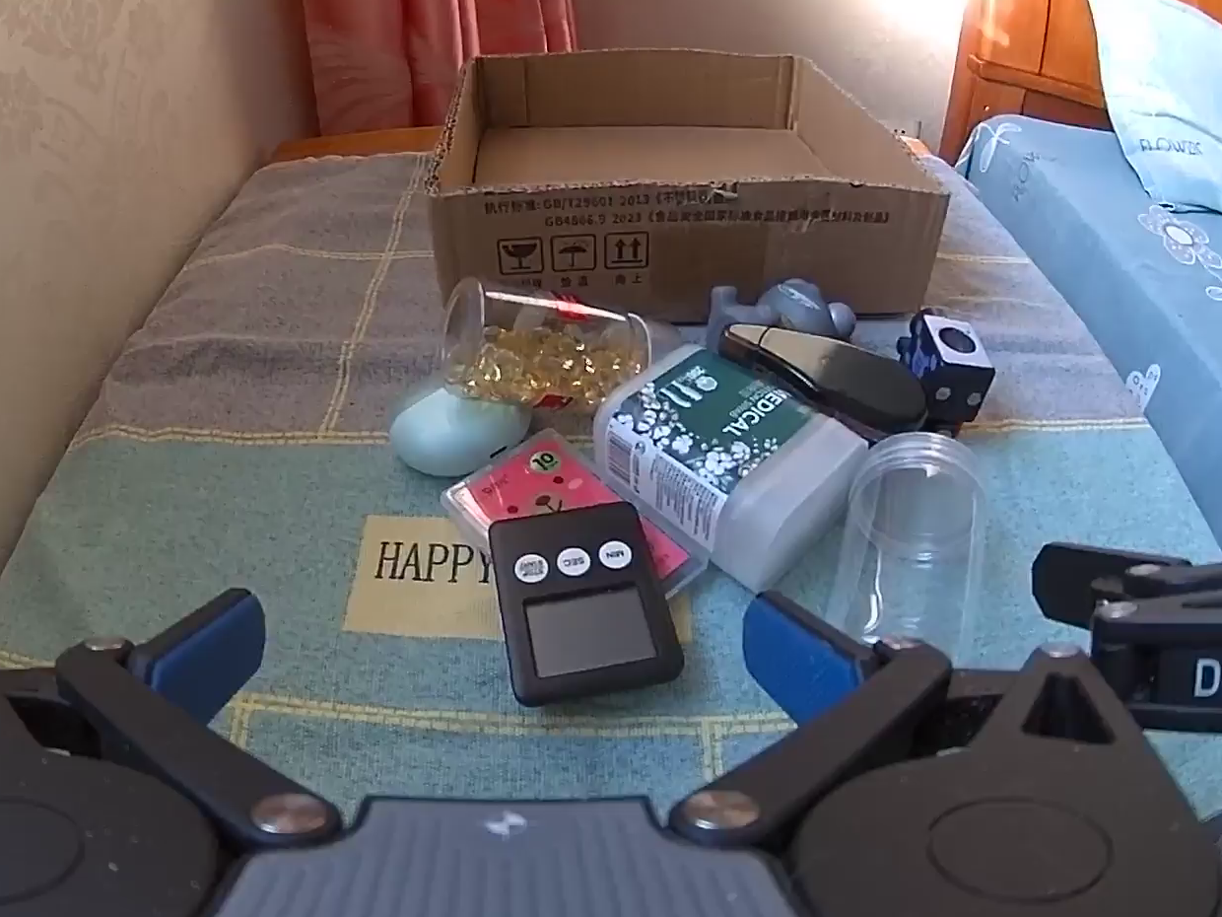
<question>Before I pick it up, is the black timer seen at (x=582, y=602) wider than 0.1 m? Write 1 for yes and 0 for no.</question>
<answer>0</answer>
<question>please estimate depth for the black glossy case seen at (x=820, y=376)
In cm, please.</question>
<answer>It's roughly 26 cm from the lens.</answer>
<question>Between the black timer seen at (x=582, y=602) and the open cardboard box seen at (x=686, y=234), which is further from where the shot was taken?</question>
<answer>The farther one is the open cardboard box.</answer>
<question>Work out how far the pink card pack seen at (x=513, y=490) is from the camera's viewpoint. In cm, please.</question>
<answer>Roughly 27 cm.</answer>
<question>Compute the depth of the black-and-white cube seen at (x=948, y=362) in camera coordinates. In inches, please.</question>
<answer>10 in.</answer>
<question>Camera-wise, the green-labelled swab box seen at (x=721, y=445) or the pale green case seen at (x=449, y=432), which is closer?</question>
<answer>The green-labelled swab box, I think.</answer>
